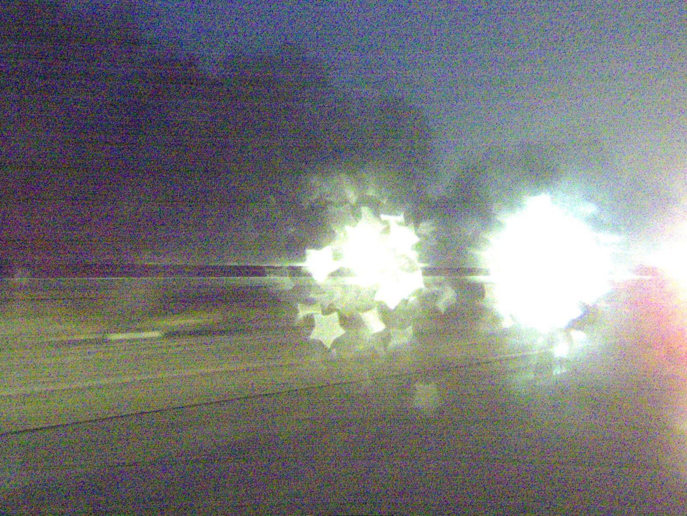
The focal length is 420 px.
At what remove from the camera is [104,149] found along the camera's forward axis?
3489 centimetres

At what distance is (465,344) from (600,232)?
3000 centimetres

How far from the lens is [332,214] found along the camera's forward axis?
4778 centimetres

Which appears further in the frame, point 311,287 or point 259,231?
point 259,231

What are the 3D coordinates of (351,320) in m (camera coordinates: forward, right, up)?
(10.36, 0.20, -1.48)

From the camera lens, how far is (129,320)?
334 inches

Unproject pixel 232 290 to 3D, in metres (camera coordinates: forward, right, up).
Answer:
(9.69, -2.50, -0.70)

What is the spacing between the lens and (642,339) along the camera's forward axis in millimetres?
7839

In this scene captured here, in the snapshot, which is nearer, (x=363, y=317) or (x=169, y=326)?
(x=169, y=326)

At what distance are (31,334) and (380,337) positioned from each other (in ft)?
19.9

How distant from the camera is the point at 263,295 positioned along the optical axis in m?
10.3

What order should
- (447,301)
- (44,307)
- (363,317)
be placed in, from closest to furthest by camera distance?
(44,307), (363,317), (447,301)

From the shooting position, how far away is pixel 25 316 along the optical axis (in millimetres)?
8066

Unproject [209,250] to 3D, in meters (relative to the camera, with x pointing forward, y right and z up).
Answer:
(33.62, -10.45, 0.58)

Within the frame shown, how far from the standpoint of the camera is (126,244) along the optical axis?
2877cm

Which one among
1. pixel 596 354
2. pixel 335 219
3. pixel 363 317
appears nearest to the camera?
pixel 596 354

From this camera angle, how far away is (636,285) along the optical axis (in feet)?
62.6

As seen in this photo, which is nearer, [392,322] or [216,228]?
[392,322]

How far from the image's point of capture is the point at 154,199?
109ft

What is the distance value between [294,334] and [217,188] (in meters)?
27.3

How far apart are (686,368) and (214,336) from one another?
8.06 m

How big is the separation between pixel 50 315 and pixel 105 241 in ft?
71.5

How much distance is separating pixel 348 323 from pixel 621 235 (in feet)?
106
